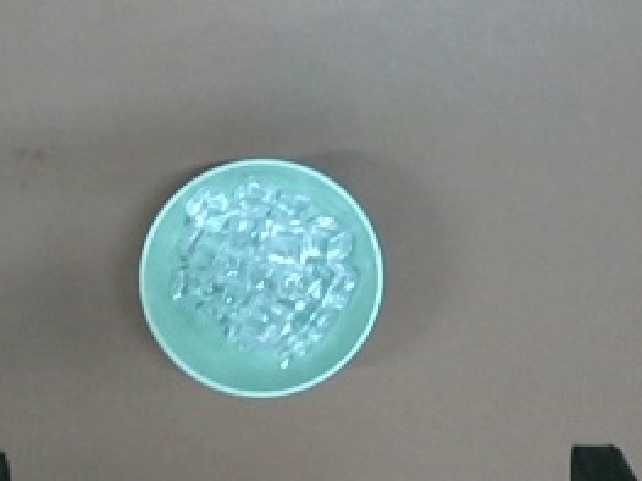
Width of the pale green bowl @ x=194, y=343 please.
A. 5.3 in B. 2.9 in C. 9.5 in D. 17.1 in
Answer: A.
